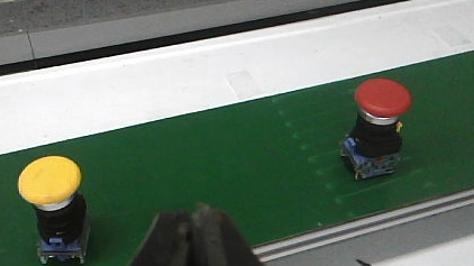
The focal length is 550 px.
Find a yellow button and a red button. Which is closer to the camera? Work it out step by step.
Yellow button: at (48, 181), depth ~ 34.4 cm
Red button: at (383, 97), depth ~ 39.9 cm
Compare the depths: 34.4 < 39.9
Closer to the camera: yellow button
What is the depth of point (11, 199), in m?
0.424
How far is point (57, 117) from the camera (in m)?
0.587
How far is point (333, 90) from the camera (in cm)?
50.8
